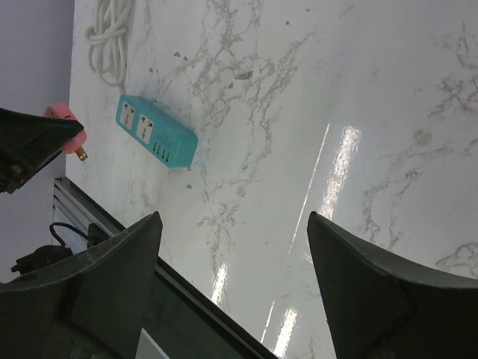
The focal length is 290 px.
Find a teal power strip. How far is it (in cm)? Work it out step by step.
Pixel: (161, 134)
Edge pixels: (144, 147), (166, 114)
Span in pixels = sqrt((166 - 144)^2 + (147 - 114)^2) = 40 px
Physical span: about 5.6 cm
Distance from the camera = focal length * physical span / span in pixels = 290 * 5.6 / 40 = 40.6 cm
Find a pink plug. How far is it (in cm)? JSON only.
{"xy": [58, 110], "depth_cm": 35.3}
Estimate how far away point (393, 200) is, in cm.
24.8
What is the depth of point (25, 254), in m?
0.746
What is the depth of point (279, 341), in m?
0.338
